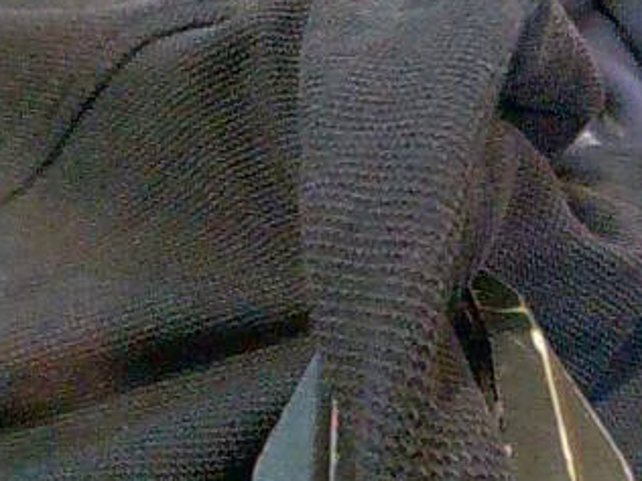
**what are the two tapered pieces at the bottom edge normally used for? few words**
Gripping and picking things up

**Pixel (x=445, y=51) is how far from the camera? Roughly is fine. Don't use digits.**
Three inches

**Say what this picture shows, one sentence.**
A close-up of dark, ribbed-looking fabric lying in folds, with the tips of two gripper fingers at the bottom edge.

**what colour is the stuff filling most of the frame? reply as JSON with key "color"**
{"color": "dark grey"}

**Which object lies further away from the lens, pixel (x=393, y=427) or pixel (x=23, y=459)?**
Pixel (x=23, y=459)

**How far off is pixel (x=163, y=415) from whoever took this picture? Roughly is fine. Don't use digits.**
Four inches

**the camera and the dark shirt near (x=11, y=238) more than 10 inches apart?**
No

